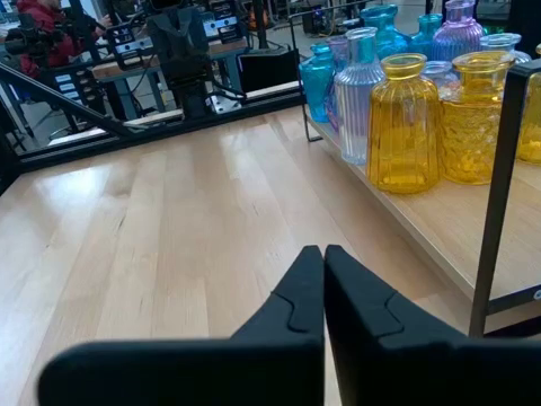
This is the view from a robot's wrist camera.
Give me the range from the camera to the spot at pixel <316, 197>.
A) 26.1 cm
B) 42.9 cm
B
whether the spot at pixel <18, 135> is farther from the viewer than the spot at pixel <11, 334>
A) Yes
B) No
A
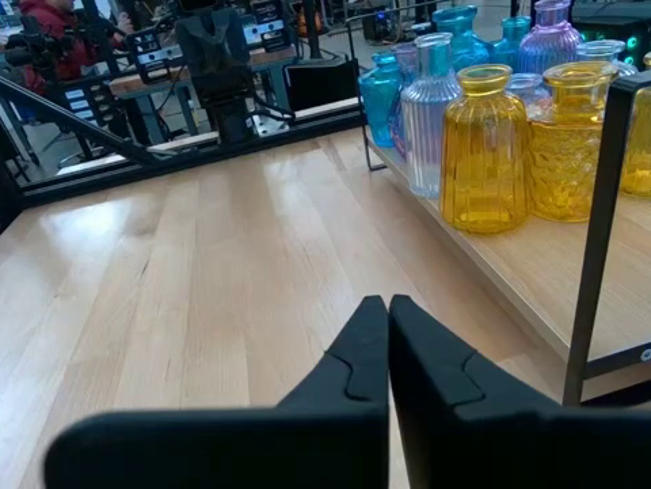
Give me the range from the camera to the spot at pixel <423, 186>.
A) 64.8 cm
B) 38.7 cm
B
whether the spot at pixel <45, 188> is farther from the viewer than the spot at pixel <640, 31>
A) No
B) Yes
A
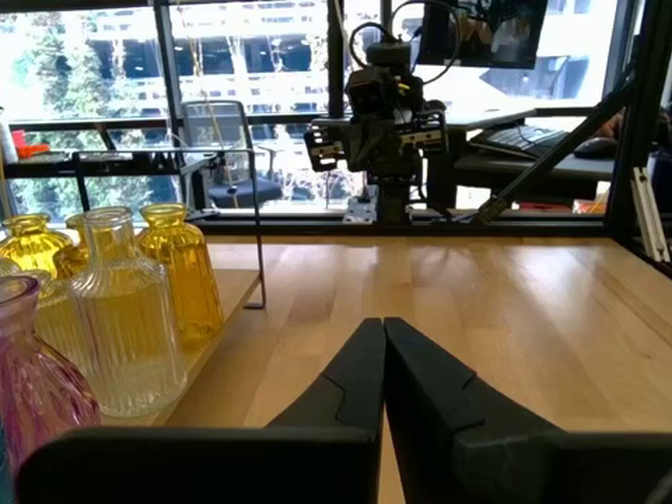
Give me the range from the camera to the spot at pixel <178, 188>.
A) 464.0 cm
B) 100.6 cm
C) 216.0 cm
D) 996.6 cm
C
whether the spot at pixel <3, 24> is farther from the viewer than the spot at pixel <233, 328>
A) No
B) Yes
B
